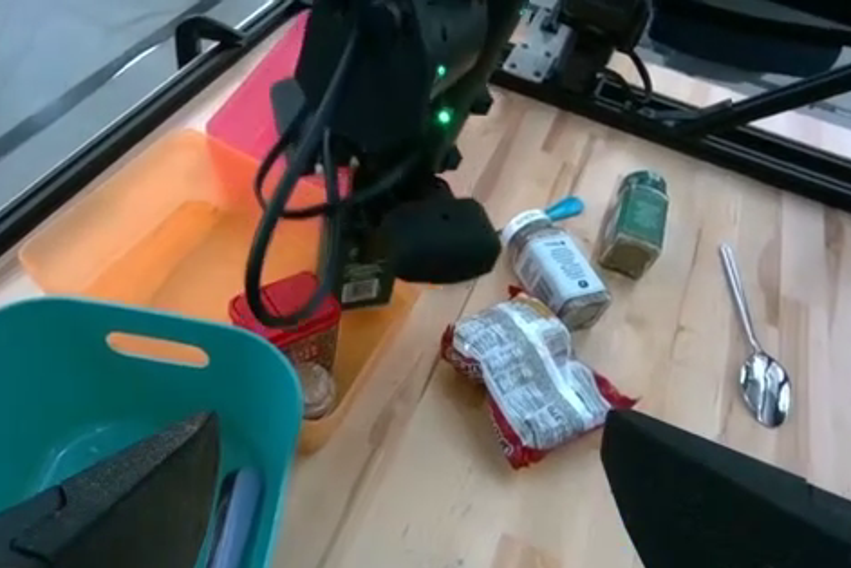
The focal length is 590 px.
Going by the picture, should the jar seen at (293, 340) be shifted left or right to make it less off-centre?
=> Right
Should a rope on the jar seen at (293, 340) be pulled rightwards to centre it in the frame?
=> Yes
